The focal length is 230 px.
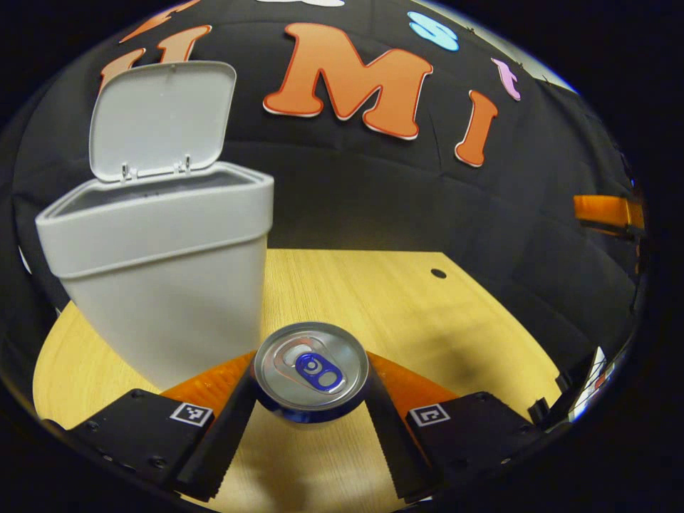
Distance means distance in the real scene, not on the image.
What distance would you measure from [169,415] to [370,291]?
524mm

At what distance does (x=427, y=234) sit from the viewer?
0.751 m

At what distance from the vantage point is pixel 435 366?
0.371m

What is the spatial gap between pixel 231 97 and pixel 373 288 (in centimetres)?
54.1

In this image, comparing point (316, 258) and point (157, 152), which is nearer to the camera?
point (157, 152)

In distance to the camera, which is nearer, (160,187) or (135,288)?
(135,288)

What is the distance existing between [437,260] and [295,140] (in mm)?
645

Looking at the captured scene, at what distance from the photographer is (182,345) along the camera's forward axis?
17.7 centimetres

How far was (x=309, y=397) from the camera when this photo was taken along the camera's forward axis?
0.308 feet

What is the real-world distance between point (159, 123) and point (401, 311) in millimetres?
603

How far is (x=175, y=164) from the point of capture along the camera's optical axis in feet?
0.774

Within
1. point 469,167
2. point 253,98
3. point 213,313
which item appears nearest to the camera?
point 213,313

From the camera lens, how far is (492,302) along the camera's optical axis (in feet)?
2.003

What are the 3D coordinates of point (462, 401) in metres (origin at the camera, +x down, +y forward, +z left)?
(0.067, 0.068, -0.054)

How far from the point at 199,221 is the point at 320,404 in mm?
150

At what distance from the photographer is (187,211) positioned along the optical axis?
125mm

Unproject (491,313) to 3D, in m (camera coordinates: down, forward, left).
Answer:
(0.182, 0.556, -0.452)

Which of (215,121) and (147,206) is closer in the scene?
(147,206)

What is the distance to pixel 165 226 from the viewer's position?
0.118 metres

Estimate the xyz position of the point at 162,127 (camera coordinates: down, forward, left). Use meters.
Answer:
(-0.204, 0.186, 0.227)

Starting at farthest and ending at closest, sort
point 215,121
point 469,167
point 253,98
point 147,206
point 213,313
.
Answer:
point 469,167, point 253,98, point 215,121, point 213,313, point 147,206

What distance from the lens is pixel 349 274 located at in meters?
0.600

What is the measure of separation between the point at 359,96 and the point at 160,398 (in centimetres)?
56.8
